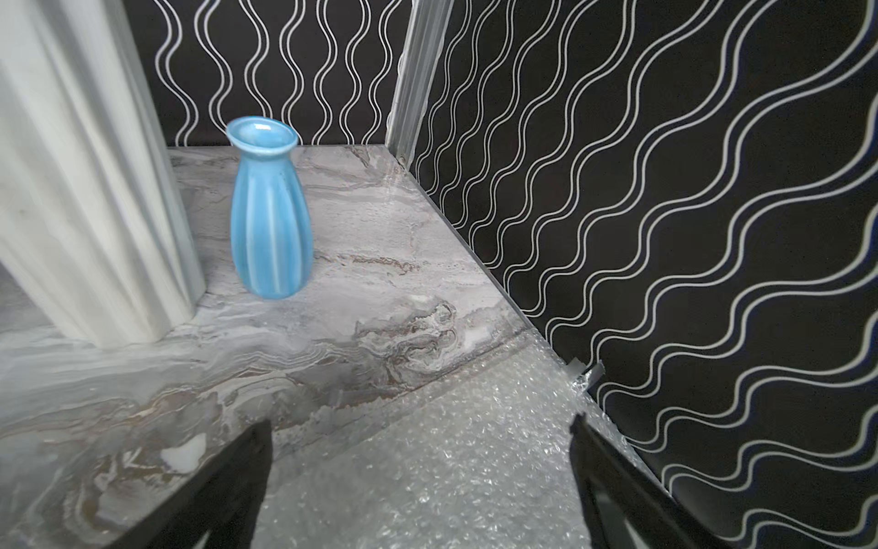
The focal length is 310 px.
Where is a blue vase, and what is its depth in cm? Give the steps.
Location: (270, 213)
Endpoints: (266, 118), (274, 299)
Size in pixels = √((274 − 266)² + (299 − 118)²) = 181 px
True size ≈ 12.6 cm
Depth = focal length × true size / size in pixels = 310 × 12.6 / 181 = 21.6 cm
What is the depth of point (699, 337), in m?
0.235
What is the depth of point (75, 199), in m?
0.138
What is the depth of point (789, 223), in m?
0.189
